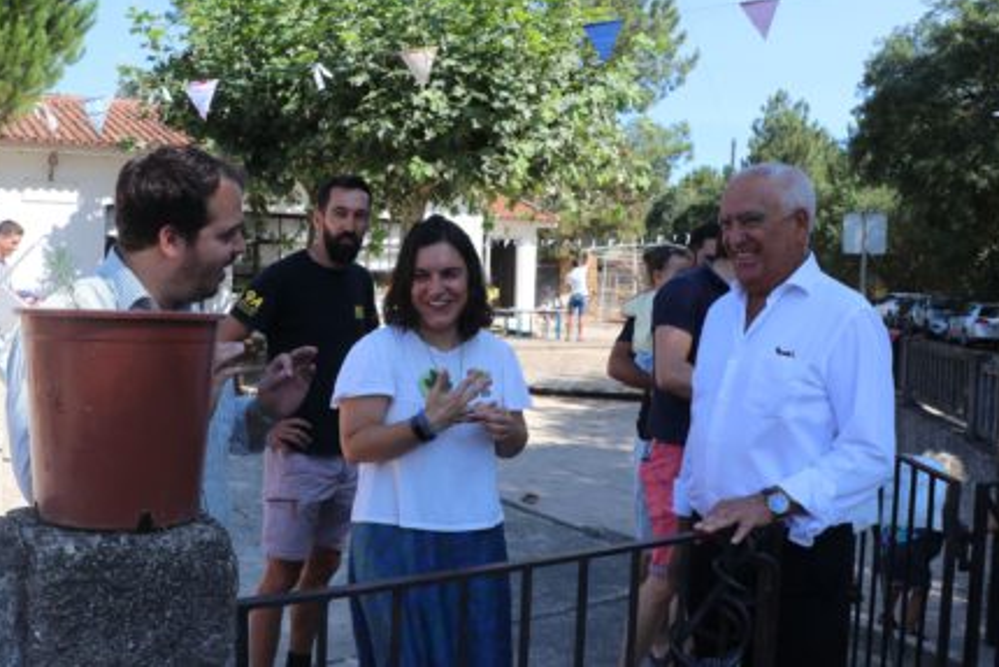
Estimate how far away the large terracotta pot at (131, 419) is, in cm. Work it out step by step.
Opposite edges: (119, 311), (119, 531)
Actual span ≈ 31.3 cm
Span in the image = 531 − 311 = 220 px
Focal length ≈ 1060 px
Distance from the camera = focal length × actual span ÷ span in the image = 1060 × 31.3 ÷ 220 = 150.8 cm
